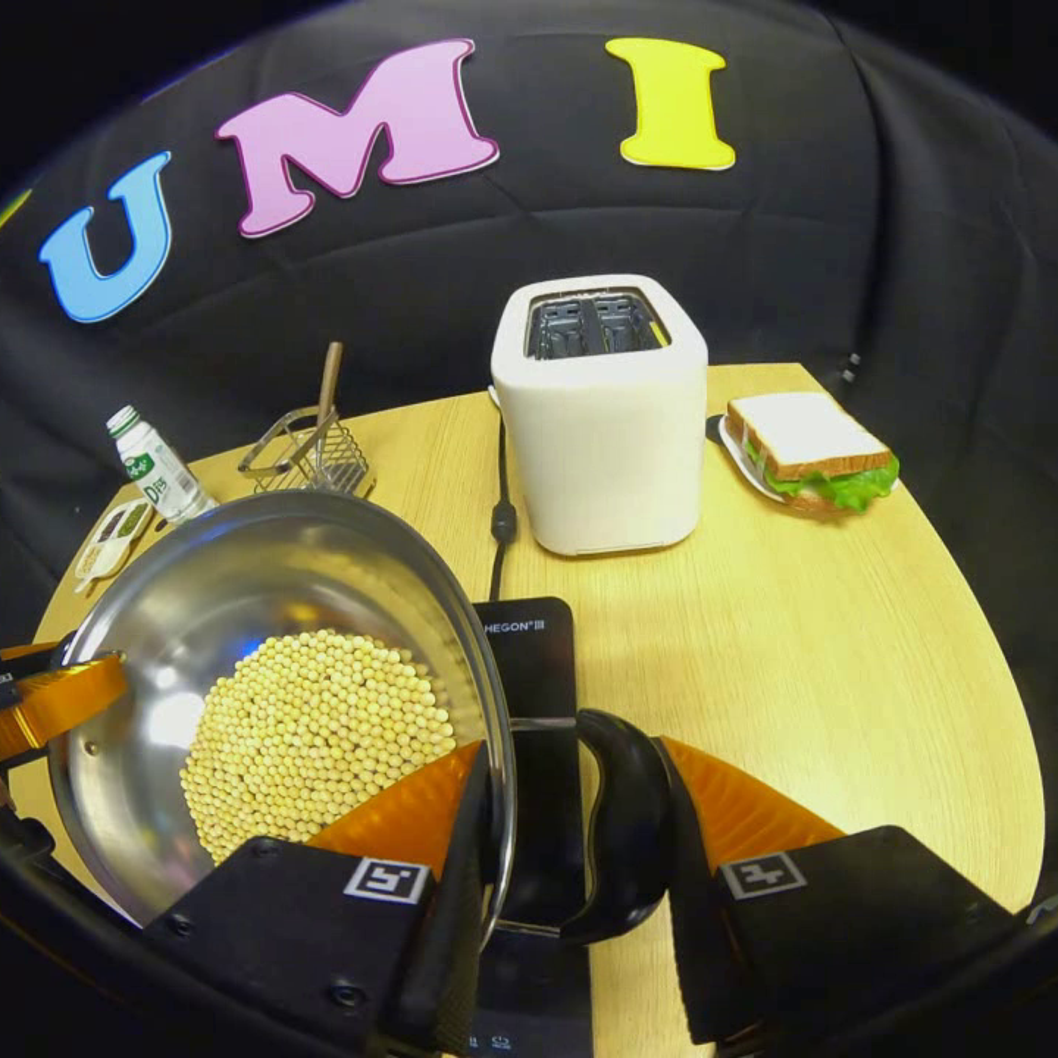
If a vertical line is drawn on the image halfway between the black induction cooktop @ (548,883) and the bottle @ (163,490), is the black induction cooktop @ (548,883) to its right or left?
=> right
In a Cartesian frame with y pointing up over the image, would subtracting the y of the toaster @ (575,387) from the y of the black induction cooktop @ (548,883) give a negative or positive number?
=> negative
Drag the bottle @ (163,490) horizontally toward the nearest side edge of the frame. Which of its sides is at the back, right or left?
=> right
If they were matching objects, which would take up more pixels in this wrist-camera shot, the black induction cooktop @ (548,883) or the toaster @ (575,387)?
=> the black induction cooktop
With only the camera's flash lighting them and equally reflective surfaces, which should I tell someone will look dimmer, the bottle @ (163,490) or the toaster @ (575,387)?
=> the bottle
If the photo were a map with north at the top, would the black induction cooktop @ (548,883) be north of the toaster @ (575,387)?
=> no
